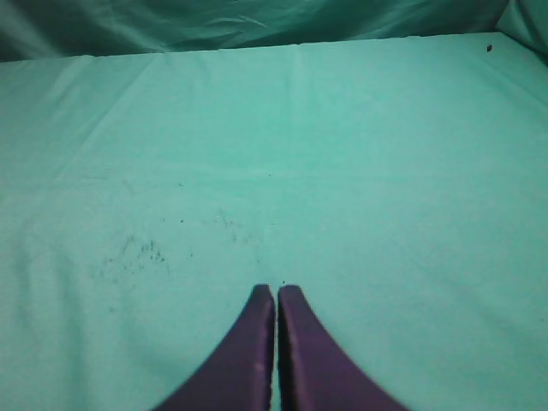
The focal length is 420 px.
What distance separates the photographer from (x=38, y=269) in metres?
0.331

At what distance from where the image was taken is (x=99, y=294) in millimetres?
305

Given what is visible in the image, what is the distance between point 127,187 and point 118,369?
0.193 m

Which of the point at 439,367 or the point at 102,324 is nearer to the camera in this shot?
the point at 439,367

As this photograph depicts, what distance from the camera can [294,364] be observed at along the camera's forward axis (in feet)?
0.253

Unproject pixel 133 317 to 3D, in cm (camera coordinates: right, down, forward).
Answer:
(-9.7, 8.6, 28.6)

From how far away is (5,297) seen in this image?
1.021 feet

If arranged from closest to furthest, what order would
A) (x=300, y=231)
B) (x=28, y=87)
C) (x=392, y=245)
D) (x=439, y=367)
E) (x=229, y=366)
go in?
(x=229, y=366), (x=439, y=367), (x=392, y=245), (x=300, y=231), (x=28, y=87)

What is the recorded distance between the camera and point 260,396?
66mm

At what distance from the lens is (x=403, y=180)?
1.204 feet

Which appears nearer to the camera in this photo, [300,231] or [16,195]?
[300,231]

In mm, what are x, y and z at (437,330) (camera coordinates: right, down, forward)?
(97, 84, 253)

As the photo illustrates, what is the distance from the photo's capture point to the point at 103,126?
1.681 ft

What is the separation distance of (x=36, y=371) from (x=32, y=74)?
571 millimetres

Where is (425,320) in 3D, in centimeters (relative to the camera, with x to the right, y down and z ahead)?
(9.2, 8.0, 25.9)

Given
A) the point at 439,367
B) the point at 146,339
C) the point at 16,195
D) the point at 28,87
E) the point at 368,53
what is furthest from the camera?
the point at 28,87

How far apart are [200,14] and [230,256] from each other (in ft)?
1.637

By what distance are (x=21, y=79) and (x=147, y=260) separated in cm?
51.8

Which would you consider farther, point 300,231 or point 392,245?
point 300,231

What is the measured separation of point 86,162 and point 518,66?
0.508 m

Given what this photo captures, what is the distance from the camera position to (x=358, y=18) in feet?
2.057

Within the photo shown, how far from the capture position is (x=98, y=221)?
37.1 centimetres

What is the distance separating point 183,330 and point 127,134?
290 mm
